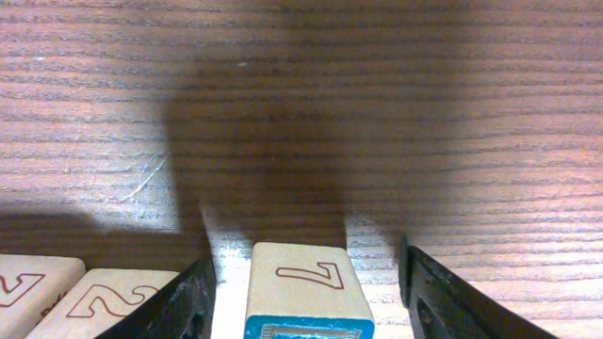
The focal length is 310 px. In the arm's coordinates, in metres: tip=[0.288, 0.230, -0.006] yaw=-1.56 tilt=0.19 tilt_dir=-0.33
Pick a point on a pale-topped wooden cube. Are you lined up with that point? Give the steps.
Pale-topped wooden cube: at (306, 301)
Where the gripper would land: (298, 280)
Offset right in the image ≈ 0.001 m
Offset up in the image ≈ 0.008 m, ignoring height (the point only appears below the landing spot because of the viewpoint)
Image right, in the arm's axes = (cos(yaw), sin(yaw)) = (cos(-1.56), sin(-1.56)) = (0.011, -1.000)
Image up, in the arm's axes = (-sin(yaw), cos(yaw)) = (1.000, 0.011)
Move = offset right × image right + offset up × image up = 0.001 × (0.011, -1.000) + 0.008 × (1.000, 0.011) = (0.008, -0.001) m
New position = tip + move = (0.288, 0.230) + (0.008, -0.001) = (0.296, 0.229) m
Distance to move = √(0.008² + (-0.001)²) = 0.008 m
Lined up (within 0.02 m)? 0.008 < 0.02, so yes
